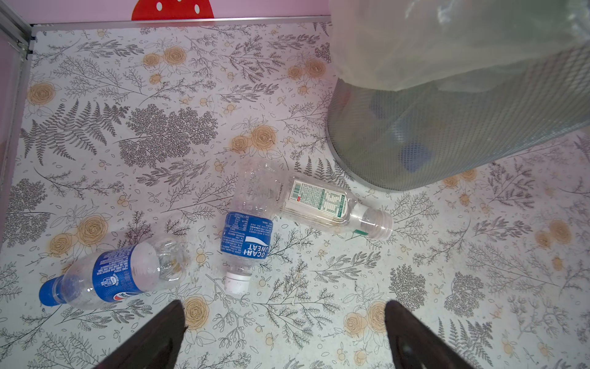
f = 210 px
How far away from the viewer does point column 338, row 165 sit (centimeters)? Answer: 35.2
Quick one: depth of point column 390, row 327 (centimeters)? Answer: 8.9
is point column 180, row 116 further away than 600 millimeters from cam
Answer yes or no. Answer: No.
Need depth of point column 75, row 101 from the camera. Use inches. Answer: 13.3
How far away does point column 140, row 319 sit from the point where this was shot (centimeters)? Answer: 27.3
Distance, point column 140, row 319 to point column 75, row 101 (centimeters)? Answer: 34.1
